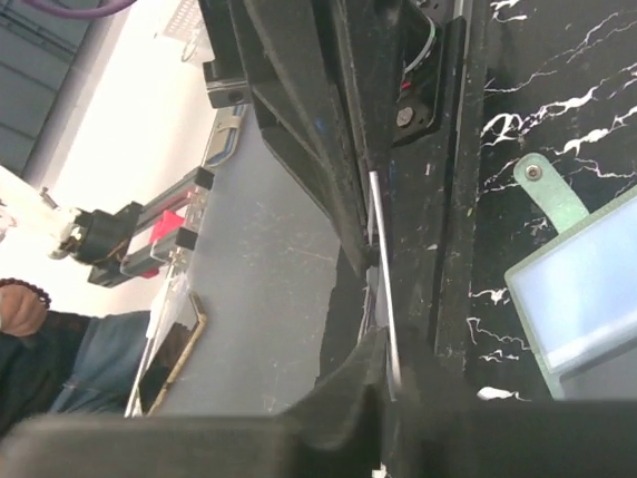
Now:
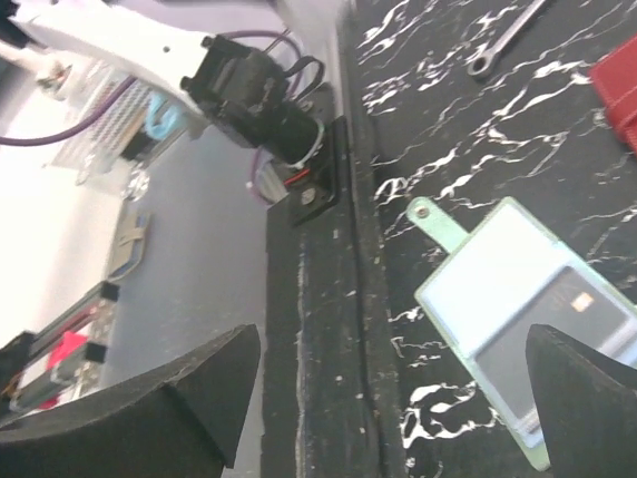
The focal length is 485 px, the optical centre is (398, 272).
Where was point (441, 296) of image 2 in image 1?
[536, 287]
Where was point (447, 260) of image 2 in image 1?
[553, 241]
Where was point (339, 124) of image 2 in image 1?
[455, 26]
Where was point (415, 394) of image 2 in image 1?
[482, 392]
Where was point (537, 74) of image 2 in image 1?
out of view
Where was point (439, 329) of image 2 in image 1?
[524, 325]
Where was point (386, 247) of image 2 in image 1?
[482, 203]
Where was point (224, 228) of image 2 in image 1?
hidden
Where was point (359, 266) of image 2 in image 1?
[447, 215]
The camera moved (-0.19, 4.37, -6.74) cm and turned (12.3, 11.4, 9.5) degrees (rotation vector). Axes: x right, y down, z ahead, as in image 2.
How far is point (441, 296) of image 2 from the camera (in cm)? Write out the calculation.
In image 1: (536, 287)
Lens distortion: small
With the camera's turn undone = (536, 287) rotated by (-12.3, -11.4, -9.5) degrees = (447, 376)
Parallax in y = 376 - 296 = 80 px
Pixels from centre = 376 - 272 = 104 px
Depth = (focal length * move down - pixels from centre * move ahead) / parallax = (485 * 4.37 - 104 * (-6.74)) / 80 = (2119.45 - (-700.96)) / 80 = 2820.41 / 80 = 35.3 cm
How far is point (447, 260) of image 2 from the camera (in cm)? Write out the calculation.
In image 1: (553, 241)
Lens distortion: small
With the camera's turn undone = (553, 241) rotated by (-12.3, -11.4, -9.5) degrees = (454, 328)
Parallax in y = 328 - 260 = 68 px
Pixels from centre = 328 - 272 = 56 px
Depth = (focal length * move down - pixels from centre * move ahead) / parallax = (485 * 4.37 - 56 * (-6.74)) / 68 = (2119.45 - (-377.44)) / 68 = 2496.89 / 68 = 36.7 cm
